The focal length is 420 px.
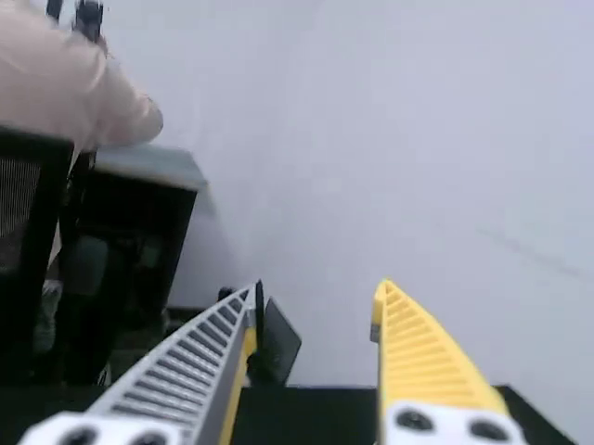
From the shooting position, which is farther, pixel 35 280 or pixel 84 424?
pixel 35 280

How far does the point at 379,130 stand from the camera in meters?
1.144

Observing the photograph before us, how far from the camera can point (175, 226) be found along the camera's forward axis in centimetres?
156.7

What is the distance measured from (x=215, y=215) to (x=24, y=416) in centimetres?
134.0

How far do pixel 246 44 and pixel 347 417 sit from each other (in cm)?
142.6

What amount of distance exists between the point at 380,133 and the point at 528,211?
1.517ft

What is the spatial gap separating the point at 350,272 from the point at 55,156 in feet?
2.672

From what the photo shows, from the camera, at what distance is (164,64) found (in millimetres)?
1605

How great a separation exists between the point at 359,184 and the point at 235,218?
2.262ft

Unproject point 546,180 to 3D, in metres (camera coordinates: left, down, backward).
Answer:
(-0.459, -0.065, -0.750)

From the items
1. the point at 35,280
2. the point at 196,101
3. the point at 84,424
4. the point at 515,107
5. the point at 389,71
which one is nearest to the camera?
the point at 84,424

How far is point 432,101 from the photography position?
100.6cm

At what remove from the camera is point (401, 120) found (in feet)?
3.544

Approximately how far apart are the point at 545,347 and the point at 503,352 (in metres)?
0.076

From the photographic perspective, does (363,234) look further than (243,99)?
No

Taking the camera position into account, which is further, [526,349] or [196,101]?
[196,101]

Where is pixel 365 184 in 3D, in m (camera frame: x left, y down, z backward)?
(-0.215, -0.091, -1.156)

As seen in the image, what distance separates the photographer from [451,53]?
984mm

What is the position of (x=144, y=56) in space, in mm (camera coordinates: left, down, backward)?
(535, -606, -1593)

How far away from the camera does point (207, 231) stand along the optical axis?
1727 millimetres

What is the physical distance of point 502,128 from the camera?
839 millimetres

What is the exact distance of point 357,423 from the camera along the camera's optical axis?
522 mm

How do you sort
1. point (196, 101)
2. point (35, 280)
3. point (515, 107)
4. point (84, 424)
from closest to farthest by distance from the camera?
1. point (84, 424)
2. point (35, 280)
3. point (515, 107)
4. point (196, 101)
